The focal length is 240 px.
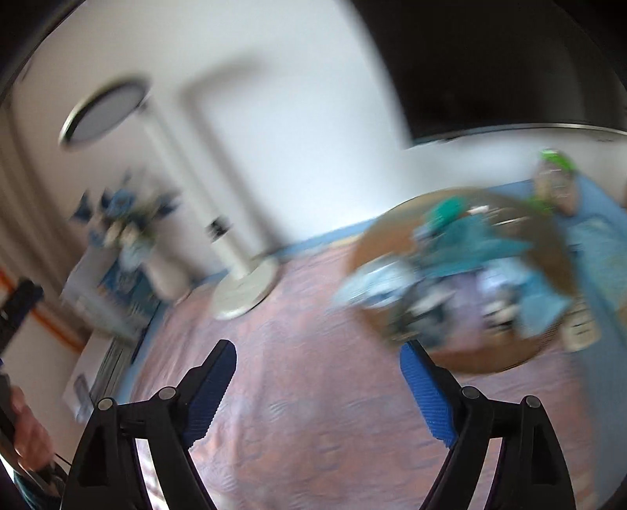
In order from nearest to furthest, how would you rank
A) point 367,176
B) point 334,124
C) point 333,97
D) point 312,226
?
1. point 333,97
2. point 334,124
3. point 367,176
4. point 312,226

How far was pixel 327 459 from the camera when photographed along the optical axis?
20.2 cm

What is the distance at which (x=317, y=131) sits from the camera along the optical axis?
0.37 metres

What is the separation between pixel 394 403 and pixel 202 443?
10.77 inches

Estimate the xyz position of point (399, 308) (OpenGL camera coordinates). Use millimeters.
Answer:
(84, -31, -231)

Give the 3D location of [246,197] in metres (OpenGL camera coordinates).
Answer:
(-0.144, 0.167, -0.471)

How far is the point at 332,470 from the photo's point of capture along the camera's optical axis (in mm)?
190

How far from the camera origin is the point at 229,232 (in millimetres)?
447

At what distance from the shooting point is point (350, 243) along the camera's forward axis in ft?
1.46

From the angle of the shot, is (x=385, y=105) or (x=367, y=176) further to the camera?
(x=367, y=176)

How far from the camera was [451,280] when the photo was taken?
220 mm

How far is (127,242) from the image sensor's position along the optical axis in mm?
448

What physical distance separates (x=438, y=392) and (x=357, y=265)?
230 millimetres

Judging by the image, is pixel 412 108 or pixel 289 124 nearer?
pixel 412 108

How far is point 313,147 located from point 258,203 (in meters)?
0.17

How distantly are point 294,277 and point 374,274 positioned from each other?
249 millimetres

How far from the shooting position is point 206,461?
23.8 cm
